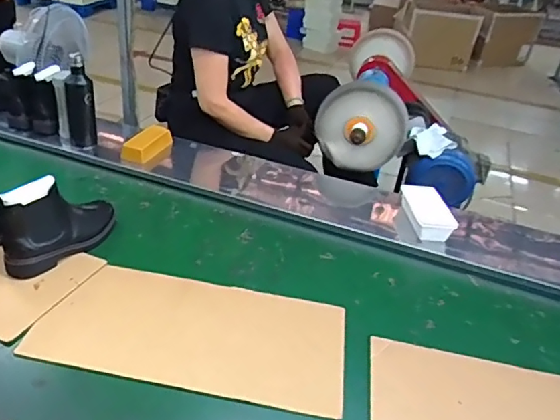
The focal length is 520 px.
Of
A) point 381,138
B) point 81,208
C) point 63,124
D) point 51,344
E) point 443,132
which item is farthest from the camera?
point 443,132

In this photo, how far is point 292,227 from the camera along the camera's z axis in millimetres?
1222

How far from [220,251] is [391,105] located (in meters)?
0.695

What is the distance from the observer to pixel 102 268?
3.293 ft

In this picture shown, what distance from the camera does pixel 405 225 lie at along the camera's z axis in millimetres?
1234

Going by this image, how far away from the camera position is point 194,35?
1.489 meters

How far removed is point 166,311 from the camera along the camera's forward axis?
0.951 meters

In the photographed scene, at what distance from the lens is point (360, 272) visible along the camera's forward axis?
110.3 cm

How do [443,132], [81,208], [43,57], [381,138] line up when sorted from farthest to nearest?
[443,132], [43,57], [381,138], [81,208]

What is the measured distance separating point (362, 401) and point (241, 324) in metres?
0.252

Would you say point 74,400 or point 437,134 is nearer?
point 74,400

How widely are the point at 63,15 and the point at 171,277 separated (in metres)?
1.276

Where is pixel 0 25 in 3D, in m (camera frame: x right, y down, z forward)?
(-1.176, -0.779, 2.122)

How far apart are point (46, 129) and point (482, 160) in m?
1.530

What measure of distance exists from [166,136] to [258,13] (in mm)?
507

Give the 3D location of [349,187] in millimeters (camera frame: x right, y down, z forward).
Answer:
(196, -63, 1495)

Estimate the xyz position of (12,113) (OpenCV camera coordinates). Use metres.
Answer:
(-0.763, -0.276, 1.441)

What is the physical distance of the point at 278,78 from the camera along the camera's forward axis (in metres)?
1.739

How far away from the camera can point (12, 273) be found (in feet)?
3.147

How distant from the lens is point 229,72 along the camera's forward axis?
1490mm

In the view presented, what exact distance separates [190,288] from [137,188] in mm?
359

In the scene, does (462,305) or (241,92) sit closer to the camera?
(462,305)

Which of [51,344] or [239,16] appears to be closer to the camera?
[51,344]
